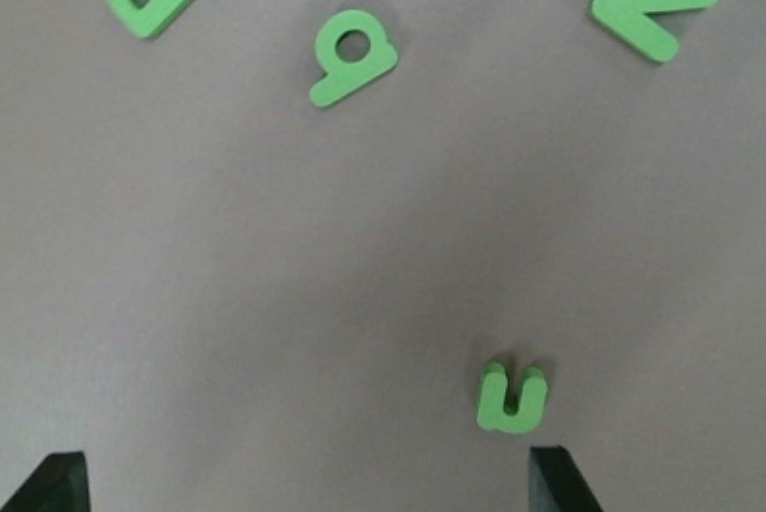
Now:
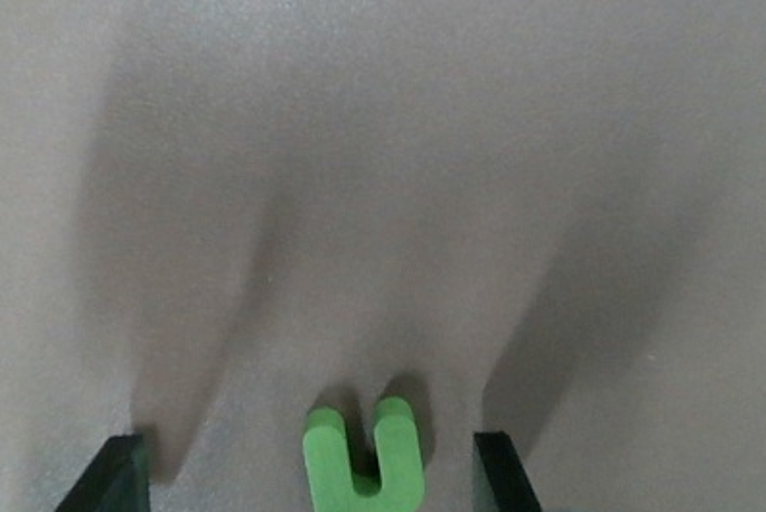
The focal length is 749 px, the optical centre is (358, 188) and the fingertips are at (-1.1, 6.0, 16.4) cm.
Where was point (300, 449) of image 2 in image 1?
[478, 381]
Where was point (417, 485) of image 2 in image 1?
[539, 414]
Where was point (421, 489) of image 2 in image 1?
[539, 419]
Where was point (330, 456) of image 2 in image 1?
[494, 389]
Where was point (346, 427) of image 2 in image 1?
[506, 376]
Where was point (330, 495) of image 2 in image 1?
[488, 410]
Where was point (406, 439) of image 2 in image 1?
[539, 391]
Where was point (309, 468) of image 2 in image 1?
[481, 392]
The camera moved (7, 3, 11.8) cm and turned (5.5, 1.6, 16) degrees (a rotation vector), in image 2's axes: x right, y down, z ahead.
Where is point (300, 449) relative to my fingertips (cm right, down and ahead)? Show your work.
Match in image 1: (478, 381)
Lens distortion: small
With the camera's turn undone = (478, 381) rotated by (-5.5, -1.6, -16) degrees = (520, 419)
Disparity in x = 520 - 300 = 220 px
Pixels from centre = 520 - 358 = 162 px
Depth = (focal length * move right - pixels from centre * move ahead) / disparity = (749 * 7 - 162 * 11.8) / 220 = (5243 - 1911.6) / 220 = 3331.4 / 220 = 15.1 cm
Right of the camera = (x - centre x) * depth / focal length = (300 - 358) * 15.1 / 749 = -1.2 cm
Down from the camera = (y - centre y) * depth / focal length = (449 - 188) * 15.1 / 749 = 5.3 cm
Offset = (right, down, depth) - fingertips = (-1.2, 5.3, 15.1) - (-1.1, 6.0, 16.4) = (-0.1, -0.7, -1.3) cm
Between the fingers? yes
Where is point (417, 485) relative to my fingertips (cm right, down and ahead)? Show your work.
Match in image 1: (539, 414)
Lens distortion: small
With the camera's turn undone = (539, 414) rotated by (-5.5, -1.6, -16) degrees = (589, 434)
Disparity in x = 589 - 417 = 172 px
Pixels from centre = 589 - 358 = 231 px
Depth = (focal length * move right - pixels from centre * move ahead) / disparity = (749 * 7 - 231 * 11.8) / 172 = (5243 - 2725.8) / 172 = 2517.2 / 172 = 14.6 cm
Right of the camera = (x - centre x) * depth / focal length = (417 - 358) * 14.6 / 749 = 1.2 cm
Down from the camera = (y - centre y) * depth / focal length = (485 - 188) * 14.6 / 749 = 5.8 cm
Offset = (right, down, depth) - fingertips = (1.2, 5.8, 14.6) - (-1.1, 6.0, 16.4) = (2.3, -0.2, -1.8) cm
Between the fingers? maybe
